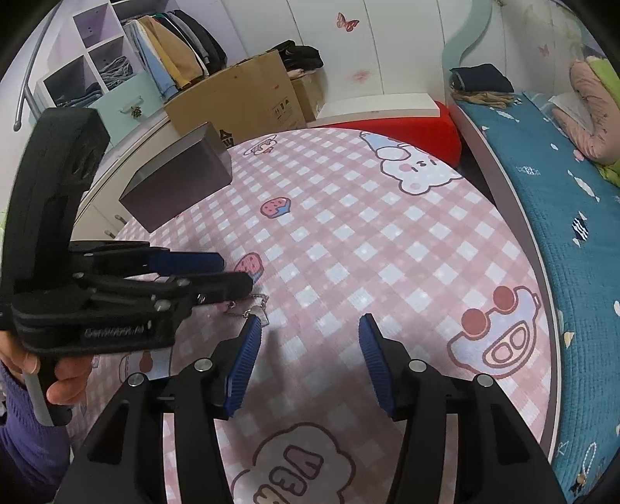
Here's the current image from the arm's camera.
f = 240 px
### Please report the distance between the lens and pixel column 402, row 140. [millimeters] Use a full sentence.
Pixel column 402, row 140 sits 1025 mm from the camera.

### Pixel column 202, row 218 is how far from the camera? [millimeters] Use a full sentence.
Pixel column 202, row 218 appears at a camera distance of 245 mm.

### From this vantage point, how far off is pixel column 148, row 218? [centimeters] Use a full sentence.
The estimated depth of pixel column 148, row 218 from the camera is 26.1 cm.

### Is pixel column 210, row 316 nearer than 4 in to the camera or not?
no

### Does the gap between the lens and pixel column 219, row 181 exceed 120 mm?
yes

